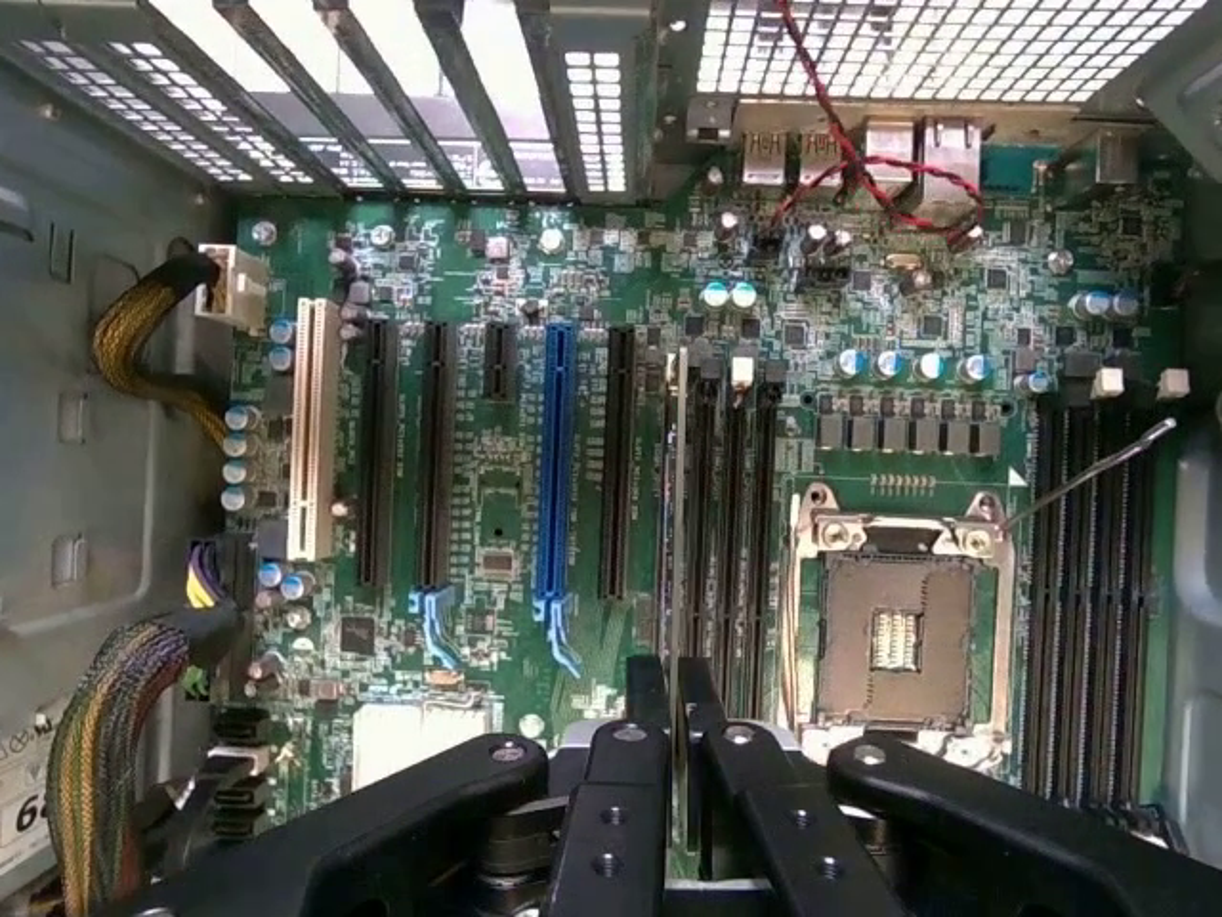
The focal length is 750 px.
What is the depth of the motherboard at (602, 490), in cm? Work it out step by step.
Actual size ≈ 31.1 cm
Edge pixels: (224, 505), (1159, 469)
Size in pixels = √((1159 - 224)² + (505 - 469)²) = 936 px
Depth = focal length × actual size / size in pixels = 750 × 31.1 / 936 = 24.9 cm
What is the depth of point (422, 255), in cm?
25.8
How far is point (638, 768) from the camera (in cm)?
10.1
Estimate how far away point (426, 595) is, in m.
0.245
